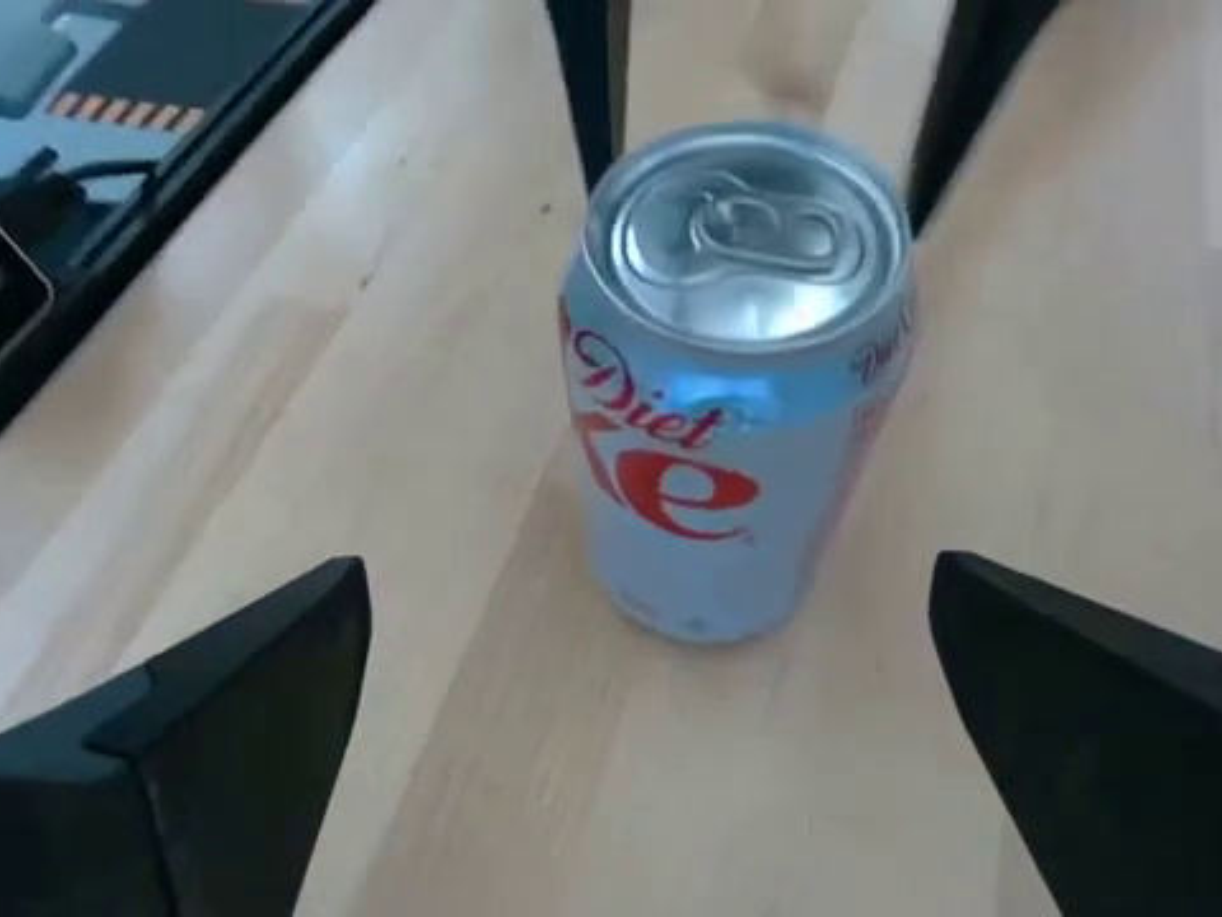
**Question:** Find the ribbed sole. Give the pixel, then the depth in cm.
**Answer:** I'd need a view that shows the ribbed sole, and this one doesn't.

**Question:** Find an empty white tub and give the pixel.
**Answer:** The camera can't see the empty white tub from here.

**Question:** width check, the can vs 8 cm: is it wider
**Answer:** no

